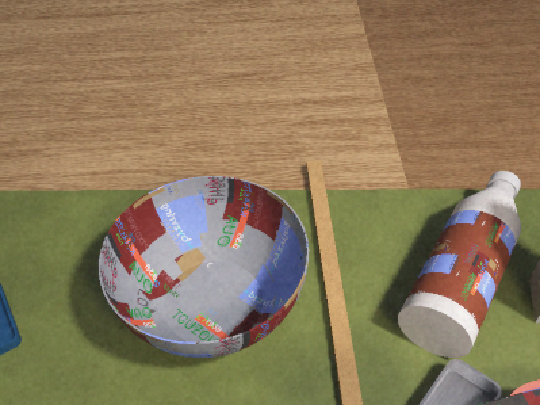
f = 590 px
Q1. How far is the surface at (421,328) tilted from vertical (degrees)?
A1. 0

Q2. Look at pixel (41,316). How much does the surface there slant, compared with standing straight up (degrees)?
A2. 90

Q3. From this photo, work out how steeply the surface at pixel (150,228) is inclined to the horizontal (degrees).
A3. 67

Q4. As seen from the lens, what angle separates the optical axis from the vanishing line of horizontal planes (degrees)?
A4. 48

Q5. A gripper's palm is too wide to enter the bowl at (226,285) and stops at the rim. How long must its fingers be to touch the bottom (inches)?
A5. 3.1

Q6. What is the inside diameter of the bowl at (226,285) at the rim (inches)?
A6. 6.9

